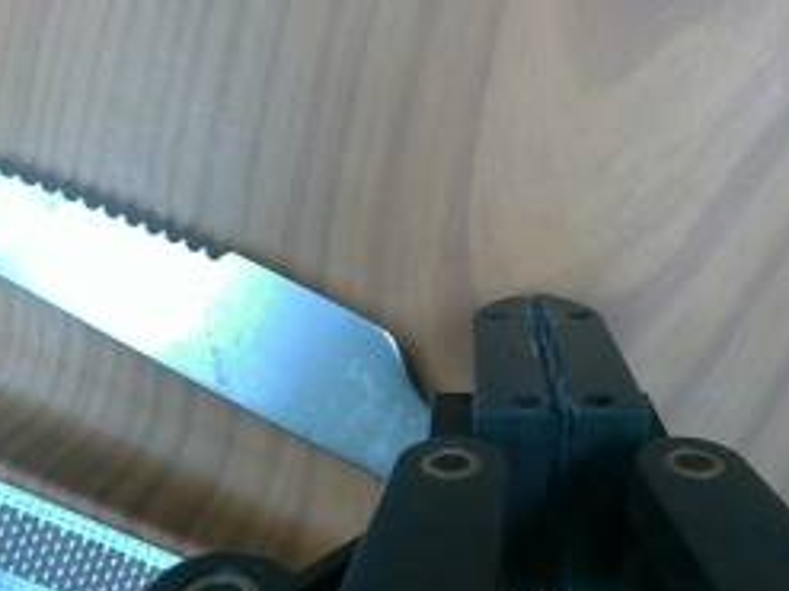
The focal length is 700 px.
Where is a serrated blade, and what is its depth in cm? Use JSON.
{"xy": [142, 289], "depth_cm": 10.4}
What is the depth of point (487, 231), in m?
0.105
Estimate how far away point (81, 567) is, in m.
0.117
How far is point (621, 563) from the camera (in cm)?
7.8
